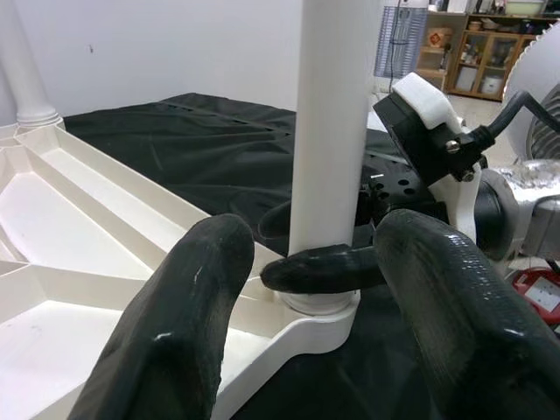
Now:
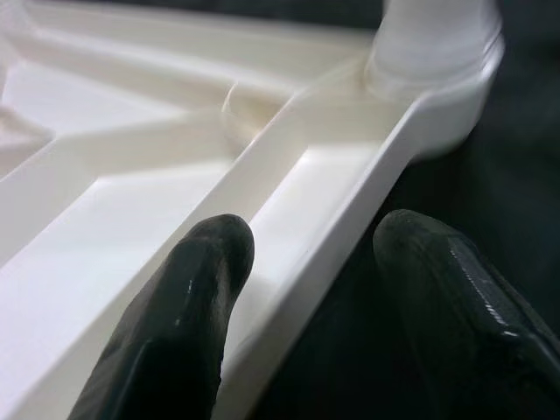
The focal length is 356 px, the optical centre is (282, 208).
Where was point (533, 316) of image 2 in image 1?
on the gripper
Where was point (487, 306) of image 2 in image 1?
on the gripper
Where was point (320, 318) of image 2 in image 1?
out of view
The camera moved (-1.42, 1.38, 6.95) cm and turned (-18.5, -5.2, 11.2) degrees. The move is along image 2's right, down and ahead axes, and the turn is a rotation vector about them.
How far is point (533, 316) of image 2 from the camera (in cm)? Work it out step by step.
In image 1: it moves with the camera, so can't triangulate
Depth by eye ≈ 5.8 cm
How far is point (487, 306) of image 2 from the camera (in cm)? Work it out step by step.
In image 1: it moves with the camera, so can't triangulate
Depth by eye ≈ 5.8 cm
